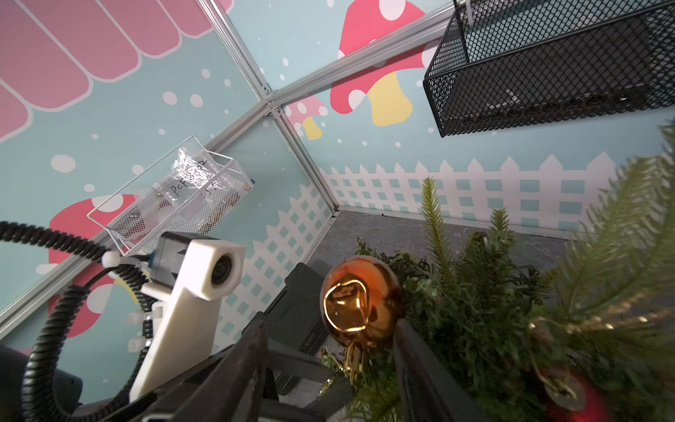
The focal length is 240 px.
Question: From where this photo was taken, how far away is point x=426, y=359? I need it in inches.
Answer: 2.8 in

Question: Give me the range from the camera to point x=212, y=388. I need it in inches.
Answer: 2.5 in

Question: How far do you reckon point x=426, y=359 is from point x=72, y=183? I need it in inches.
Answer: 26.4 in

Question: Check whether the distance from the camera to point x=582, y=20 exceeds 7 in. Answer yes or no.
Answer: yes

